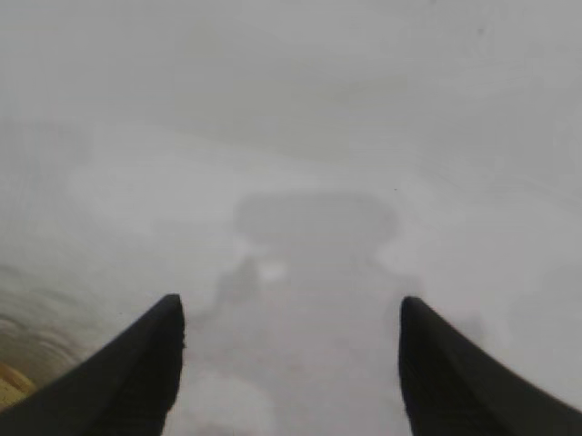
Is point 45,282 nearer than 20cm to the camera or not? No.
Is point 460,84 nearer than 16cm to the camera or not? No.
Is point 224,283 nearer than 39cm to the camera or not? Yes.
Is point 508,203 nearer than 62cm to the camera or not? Yes.
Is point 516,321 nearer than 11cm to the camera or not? No.
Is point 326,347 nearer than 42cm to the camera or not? Yes.
